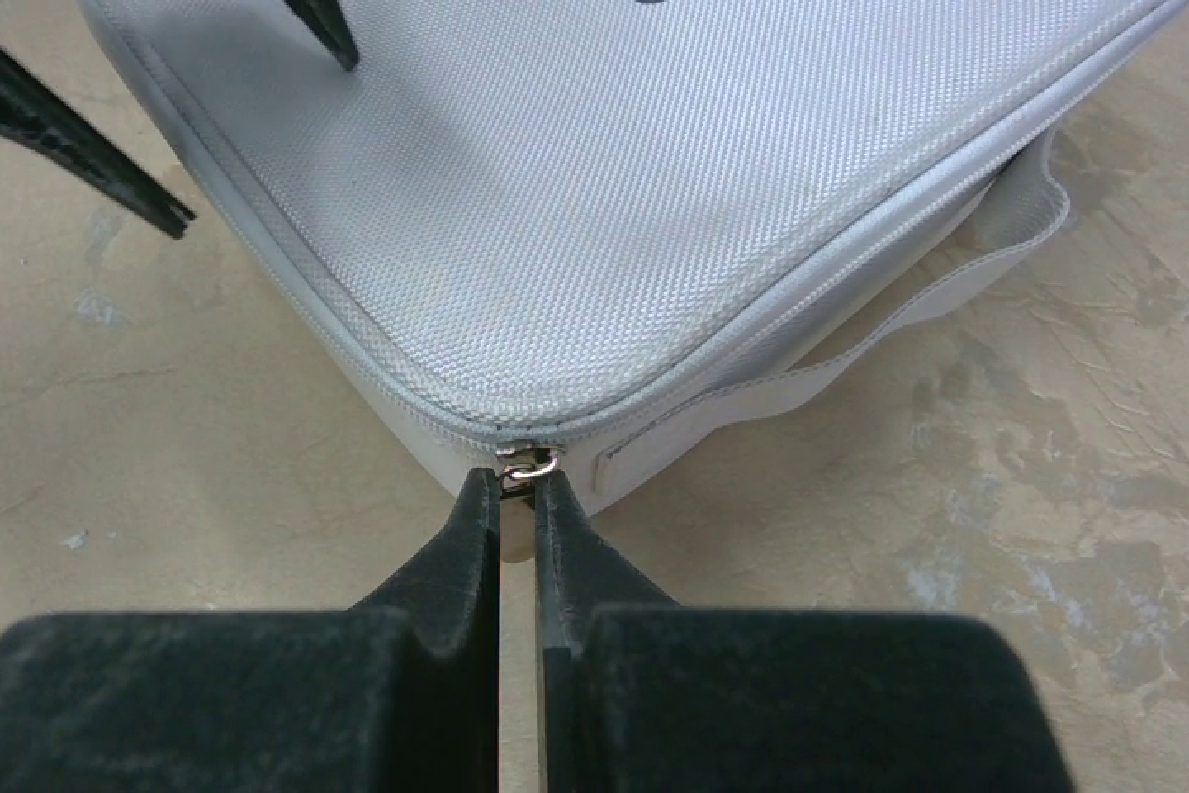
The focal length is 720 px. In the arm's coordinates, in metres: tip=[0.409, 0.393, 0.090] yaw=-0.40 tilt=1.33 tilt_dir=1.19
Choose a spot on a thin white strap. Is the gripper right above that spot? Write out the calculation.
Thin white strap: pixel (1021, 213)
Spot straight below the gripper: (519, 481)
Error right in the image ≈ 0.161 m
Error up in the image ≈ 0.108 m
Image right, in the arm's axes = (cos(yaw), sin(yaw)) = (cos(-0.40), sin(-0.40)) = (0.921, -0.389)
Image up, in the arm's axes = (-sin(yaw), cos(yaw)) = (0.389, 0.921)
Move = error right × image right + error up × image up = 0.161 × (0.921, -0.389) + 0.108 × (0.389, 0.921) = (0.190, 0.037) m
Target = tip + move = (0.409, 0.393) + (0.190, 0.037) = (0.599, 0.430) m
Length of the move = √(0.190² + 0.037²) = 0.194 m
Lined up (within 0.02 m)? 0.194 ≥ 0.02, so no
